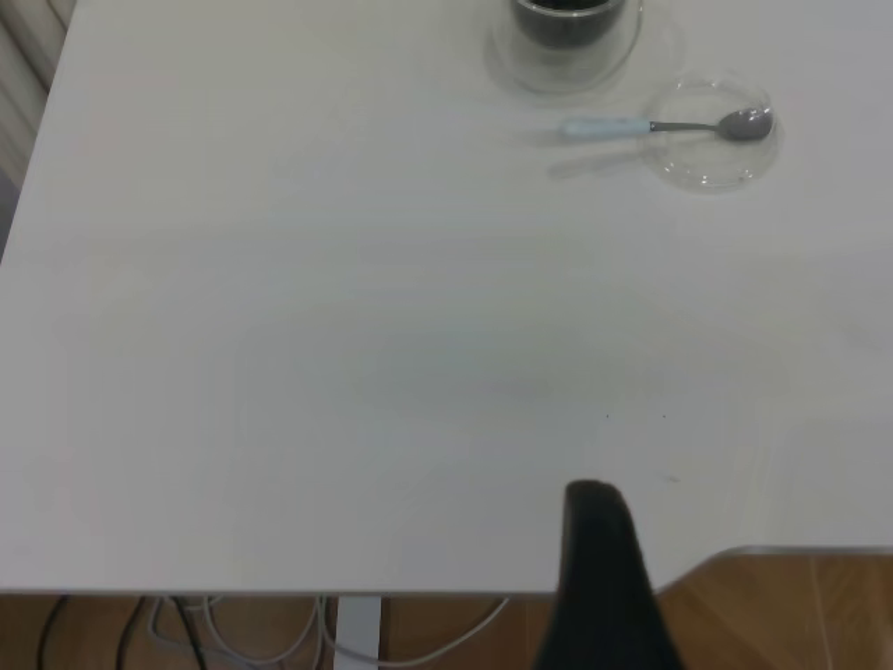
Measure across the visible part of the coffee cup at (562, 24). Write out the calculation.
True span ≈ 5.7 cm
Opposite edges: (521, 24), (611, 24)
Span in pixels = 611 - 521 = 90 px
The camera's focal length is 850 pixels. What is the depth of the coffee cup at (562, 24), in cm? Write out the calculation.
Distance = focal length × true span / span in pixels = 850 × 5.7 / 90 = 53.8 cm
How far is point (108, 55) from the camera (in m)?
0.617
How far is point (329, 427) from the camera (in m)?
0.487
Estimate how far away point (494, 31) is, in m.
0.610
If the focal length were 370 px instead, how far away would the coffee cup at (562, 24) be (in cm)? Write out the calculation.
Distance = focal length × true span / span in pixels = 370 × 5.7 / 90 = 23.4 cm
